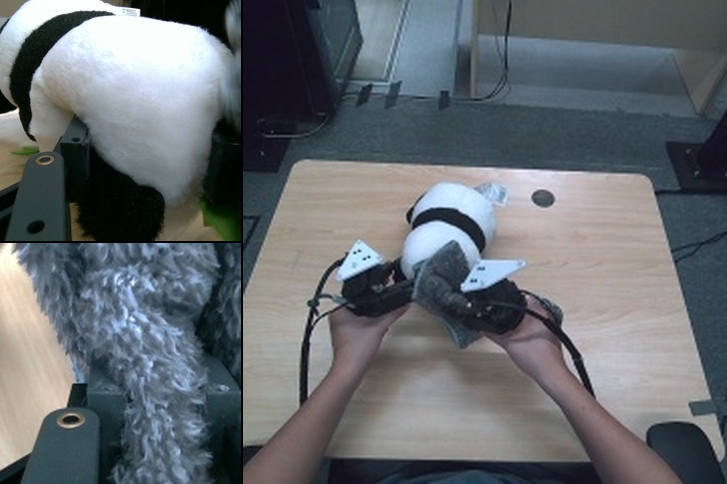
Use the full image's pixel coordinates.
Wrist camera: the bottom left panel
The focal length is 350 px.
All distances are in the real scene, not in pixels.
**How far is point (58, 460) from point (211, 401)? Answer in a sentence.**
Point (211, 401) lies at a distance from point (58, 460) of about 3.5 centimetres.

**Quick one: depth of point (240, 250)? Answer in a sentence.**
The scene depth at point (240, 250) is 8.4 centimetres.

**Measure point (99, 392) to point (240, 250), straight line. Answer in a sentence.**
The real-world distance between point (99, 392) and point (240, 250) is approximately 4.9 centimetres.

